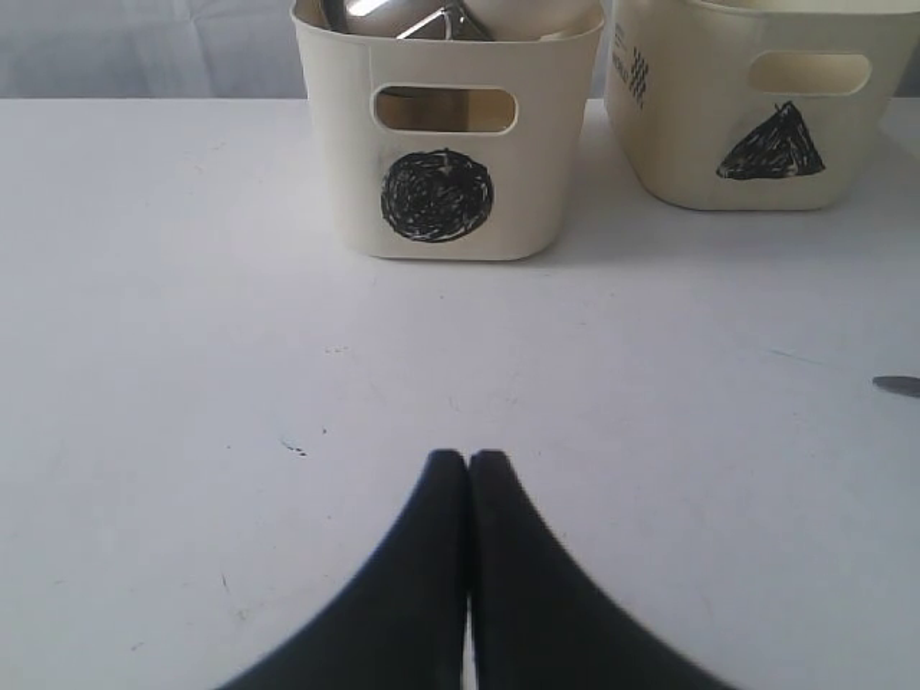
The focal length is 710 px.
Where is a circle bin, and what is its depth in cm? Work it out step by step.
Pixel: (446, 216)
Endpoints: (313, 129), (578, 133)
Size in pixels = √((578 − 313)² + (133 − 129)²) = 265 px
Actual size ≈ 15.1 cm
Distance = focal length × actual size / size in pixels = 710 × 15.1 / 265 = 40.5 cm
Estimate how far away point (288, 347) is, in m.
0.387
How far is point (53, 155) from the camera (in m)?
0.575
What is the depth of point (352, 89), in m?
0.366
